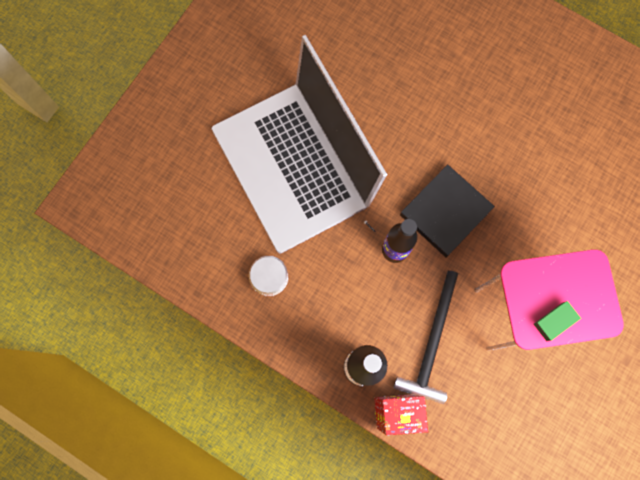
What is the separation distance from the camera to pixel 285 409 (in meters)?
2.201

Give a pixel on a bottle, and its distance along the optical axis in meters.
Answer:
(400,241), 1.350 meters

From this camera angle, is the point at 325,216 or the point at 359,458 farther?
the point at 359,458

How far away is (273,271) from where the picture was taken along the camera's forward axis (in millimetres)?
1472

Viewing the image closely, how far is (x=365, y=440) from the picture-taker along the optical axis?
2.183 metres

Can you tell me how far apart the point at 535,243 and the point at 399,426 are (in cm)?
54.8

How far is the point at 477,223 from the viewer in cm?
150.2

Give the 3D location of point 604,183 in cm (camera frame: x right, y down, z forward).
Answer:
(65.3, -13.0, 155.4)

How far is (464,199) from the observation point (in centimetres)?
151.4

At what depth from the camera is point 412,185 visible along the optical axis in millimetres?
1550

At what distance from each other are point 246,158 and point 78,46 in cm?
126.7

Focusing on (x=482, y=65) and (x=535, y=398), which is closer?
(x=535, y=398)

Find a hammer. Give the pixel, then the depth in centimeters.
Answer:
(431,348), 144.9 centimeters

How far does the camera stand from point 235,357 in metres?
2.235

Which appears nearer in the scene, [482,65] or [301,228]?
[301,228]

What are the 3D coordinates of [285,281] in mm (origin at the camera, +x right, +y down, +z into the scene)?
(-75, 90, 1470)

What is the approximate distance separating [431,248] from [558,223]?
0.971 feet

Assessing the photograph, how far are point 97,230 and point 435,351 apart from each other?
0.796m

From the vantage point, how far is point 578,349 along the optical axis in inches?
58.10
